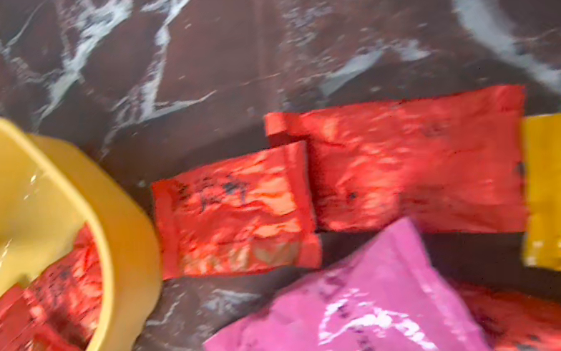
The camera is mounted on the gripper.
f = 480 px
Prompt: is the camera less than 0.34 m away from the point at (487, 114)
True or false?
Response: True

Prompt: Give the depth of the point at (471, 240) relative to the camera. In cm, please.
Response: About 23.3 cm

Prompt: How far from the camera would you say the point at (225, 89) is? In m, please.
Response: About 0.278 m

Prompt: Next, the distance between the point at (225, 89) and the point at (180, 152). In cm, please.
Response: About 4.5 cm

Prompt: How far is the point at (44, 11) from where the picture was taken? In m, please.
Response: About 0.335 m

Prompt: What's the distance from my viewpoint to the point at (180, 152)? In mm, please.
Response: About 289 mm

